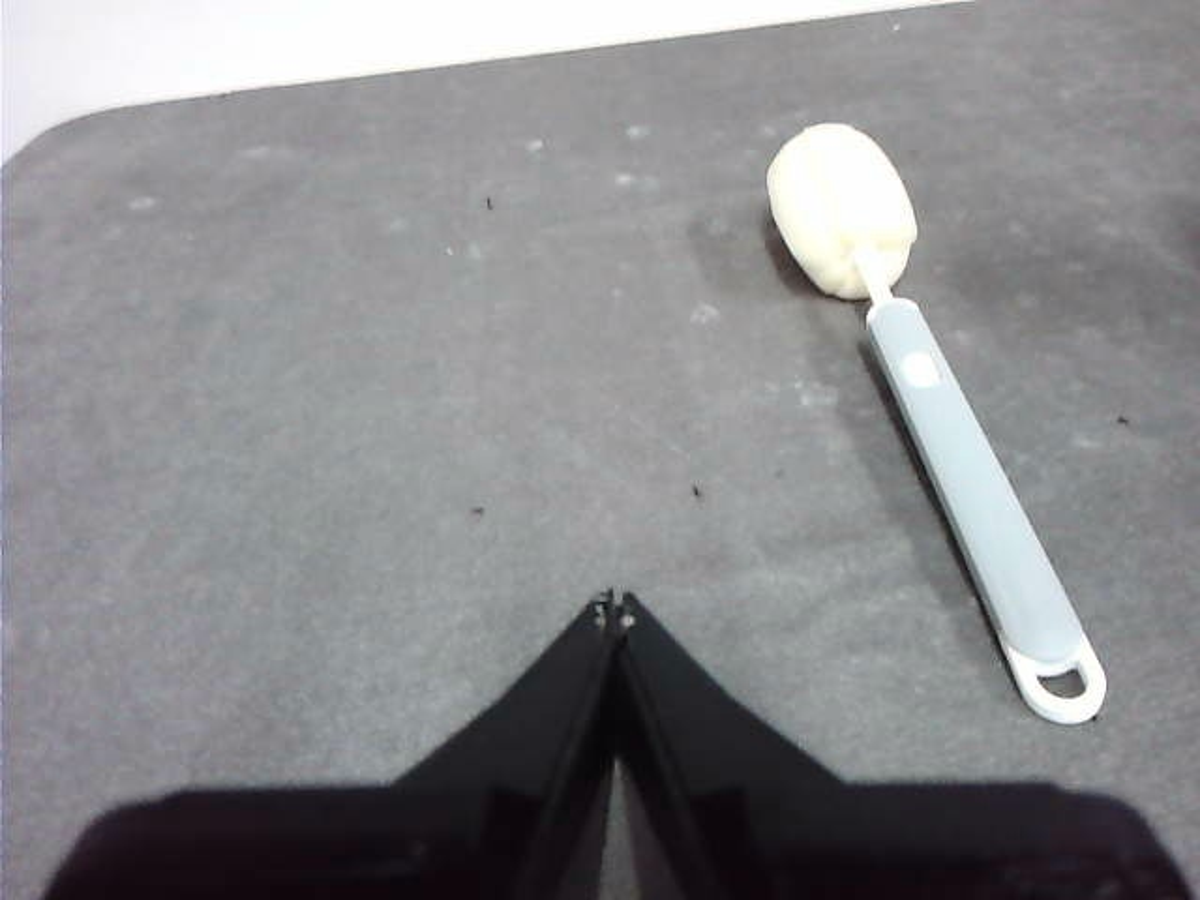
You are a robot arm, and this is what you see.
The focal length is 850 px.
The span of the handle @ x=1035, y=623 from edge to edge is 18 mm.
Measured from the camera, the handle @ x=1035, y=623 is 215 mm away.
